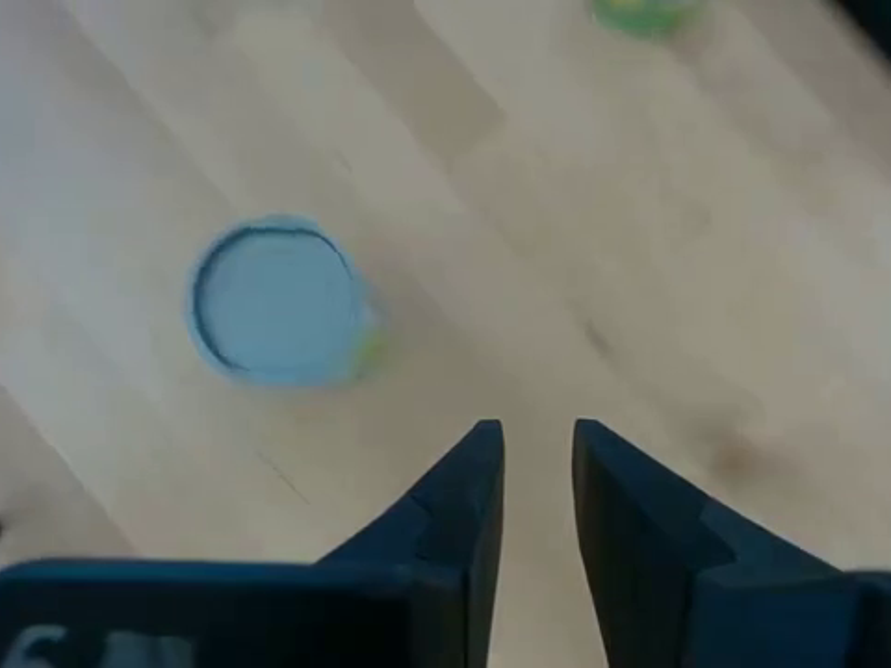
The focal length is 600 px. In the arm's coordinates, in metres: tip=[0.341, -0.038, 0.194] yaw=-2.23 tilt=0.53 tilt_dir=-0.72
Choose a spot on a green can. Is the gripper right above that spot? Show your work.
Green can: at (648, 26)
Going straight down, the gripper lands at: (488, 447)
Offset right in the picture: about 0.086 m
Offset up in the picture: about 0.220 m
Picture right, in the arm's axes = (cos(yaw), sin(yaw)) = (cos(-2.23), sin(-2.23)) = (-0.612, -0.790)
Picture up, in the arm's axes = (-sin(yaw), cos(yaw)) = (0.790, -0.612)
Move = offset right * picture right + offset up * picture up = 0.086 * (-0.612, -0.790) + 0.220 * (0.790, -0.612) = (0.121, -0.203) m
Target = tip + move = (0.341, -0.038) + (0.121, -0.203) = (0.462, -0.241) m
Length of the move = sqrt(0.121^2 + (-0.203)^2) = 0.236 m
Lined up (within 0.02 m)? 0.236 >= 0.02, so no
